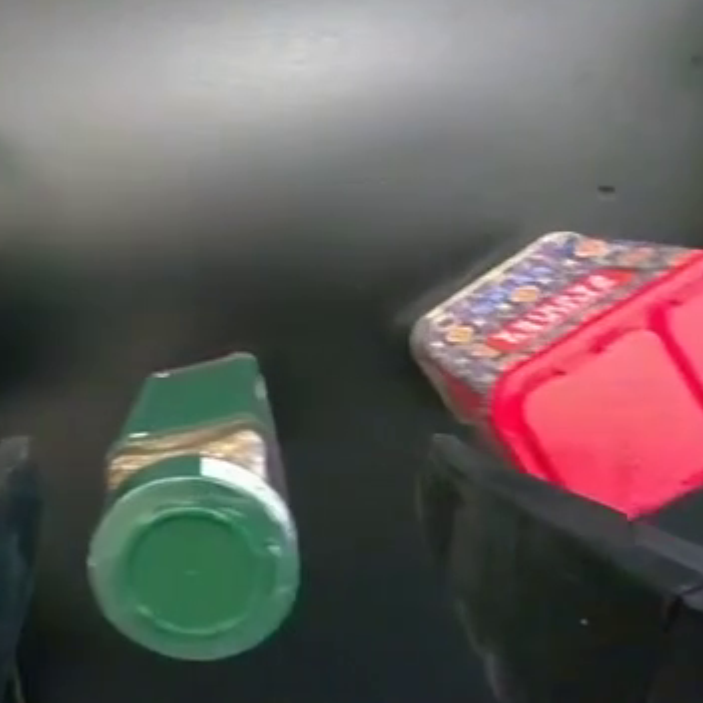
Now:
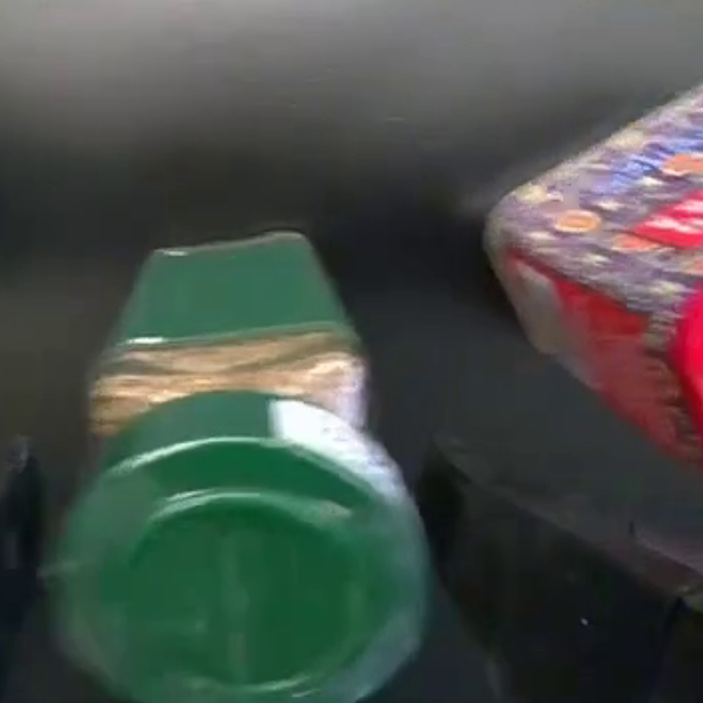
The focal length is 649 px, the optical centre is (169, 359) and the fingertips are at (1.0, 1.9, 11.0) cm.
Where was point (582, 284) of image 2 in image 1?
[455, 377]
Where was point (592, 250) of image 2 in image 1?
[462, 354]
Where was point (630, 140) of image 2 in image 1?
[495, 277]
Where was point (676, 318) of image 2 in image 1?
[491, 396]
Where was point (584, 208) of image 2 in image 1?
[464, 325]
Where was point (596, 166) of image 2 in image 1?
[474, 295]
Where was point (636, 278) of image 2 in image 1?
[477, 373]
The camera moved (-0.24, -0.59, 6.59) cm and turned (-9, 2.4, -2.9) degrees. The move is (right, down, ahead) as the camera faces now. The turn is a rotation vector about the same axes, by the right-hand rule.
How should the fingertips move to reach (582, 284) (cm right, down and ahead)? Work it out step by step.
In image 1: (455, 377)
Lens distortion: small
Corrected for the turn = (455, 377) rotated by (9, -2.4, 2.9) degrees = (426, 289)
Parallax in x = 426 - 582 = -156 px
Pixels from centre = 426 - 169 = 257 px
Depth = (focal length * move right - pixels from centre * move ahead) / parallax = (649 * (-0.24) - 257 * 6.59) / (-156) = (-155.76 - 1693.63) / (-156) = -1849.39 / (-156) = 11.9 cm
Right of the camera = (x - centre x) * depth / focal length = (582 - 169) * 11.9 / 649 = 7.6 cm
Down from the camera = (y - centre y) * depth / focal length = (284 - 359) * 11.9 / 649 = -1.4 cm
From the fingertips = (right, down, depth) - fingertips = (7.6, -1.4, 11.9) - (1.0, 1.9, 11.0) = (6.6, -3.3, 0.9) cm
Is that point where the fingertips would close? no
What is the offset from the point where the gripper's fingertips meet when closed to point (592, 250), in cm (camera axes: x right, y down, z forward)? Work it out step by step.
In image 1: (462, 354)
Lens distortion: small
Corrected for the turn = (462, 354) rotated by (9, -2.4, 2.9) degrees = (435, 266)
Parallax in x = 435 - 592 = -157 px
Pixels from centre = 435 - 169 = 266 px
Depth = (focal length * move right - pixels from centre * move ahead) / parallax = (649 * (-0.24) - 266 * 6.59) / (-157) = (-155.76 - 1752.94) / (-157) = -1908.7 / (-157) = 12.2 cm
Right of the camera = (x - centre x) * depth / focal length = (592 - 169) * 12.2 / 649 = 8.0 cm
Down from the camera = (y - centre y) * depth / focal length = (250 - 359) * 12.2 / 649 = -2.0 cm
From the fingertips = (right, down, depth) - fingertips = (8.0, -2.0, 12.2) - (1.0, 1.9, 11.0) = (7.0, -3.9, 1.2) cm
Is that point where the fingertips would close? no
